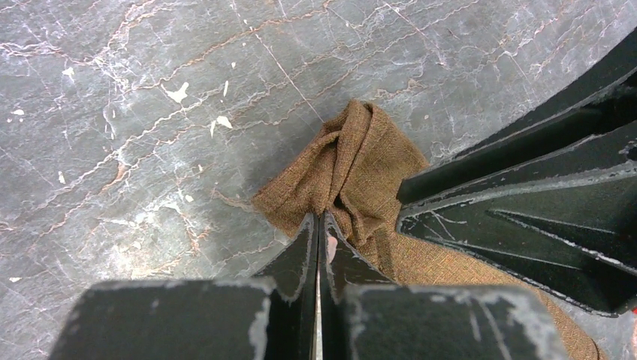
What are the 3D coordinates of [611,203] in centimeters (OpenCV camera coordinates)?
(9.0, 0.7, 10.0)

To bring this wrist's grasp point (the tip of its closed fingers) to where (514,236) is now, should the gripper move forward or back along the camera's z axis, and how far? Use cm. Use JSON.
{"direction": "back", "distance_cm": 3.1}

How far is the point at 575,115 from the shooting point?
0.107 m

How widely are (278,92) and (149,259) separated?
4.16 inches

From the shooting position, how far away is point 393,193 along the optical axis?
172 millimetres

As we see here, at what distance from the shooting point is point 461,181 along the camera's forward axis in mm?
133

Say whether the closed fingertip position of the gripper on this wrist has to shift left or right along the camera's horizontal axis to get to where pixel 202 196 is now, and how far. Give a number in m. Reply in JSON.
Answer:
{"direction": "left", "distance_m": 0.058}

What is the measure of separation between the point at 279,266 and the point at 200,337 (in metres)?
0.057

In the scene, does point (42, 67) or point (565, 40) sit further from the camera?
point (565, 40)

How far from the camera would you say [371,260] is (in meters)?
0.175

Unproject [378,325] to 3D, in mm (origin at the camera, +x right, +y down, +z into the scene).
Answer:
(5, 14, 31)

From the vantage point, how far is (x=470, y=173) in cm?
13.0

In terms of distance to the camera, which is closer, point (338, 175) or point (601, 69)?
point (601, 69)

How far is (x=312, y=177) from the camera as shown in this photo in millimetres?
150

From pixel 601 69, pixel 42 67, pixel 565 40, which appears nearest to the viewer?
pixel 601 69

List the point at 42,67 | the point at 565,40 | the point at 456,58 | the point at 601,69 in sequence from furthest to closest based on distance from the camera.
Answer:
1. the point at 565,40
2. the point at 456,58
3. the point at 42,67
4. the point at 601,69

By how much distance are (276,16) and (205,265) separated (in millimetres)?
137

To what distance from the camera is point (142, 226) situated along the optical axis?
6.01 inches

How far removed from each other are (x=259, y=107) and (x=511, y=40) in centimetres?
18.9

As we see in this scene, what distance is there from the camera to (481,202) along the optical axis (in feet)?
0.368

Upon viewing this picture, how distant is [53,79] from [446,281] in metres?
0.227

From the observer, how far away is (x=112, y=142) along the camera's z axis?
149mm

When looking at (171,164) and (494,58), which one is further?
(494,58)

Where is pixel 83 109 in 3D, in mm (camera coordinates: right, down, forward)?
(-109, -32, 146)

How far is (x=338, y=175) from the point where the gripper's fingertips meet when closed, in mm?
23

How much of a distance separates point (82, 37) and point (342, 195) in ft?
0.458

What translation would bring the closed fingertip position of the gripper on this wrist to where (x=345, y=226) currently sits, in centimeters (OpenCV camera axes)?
(1.2, 0.3, 0.5)
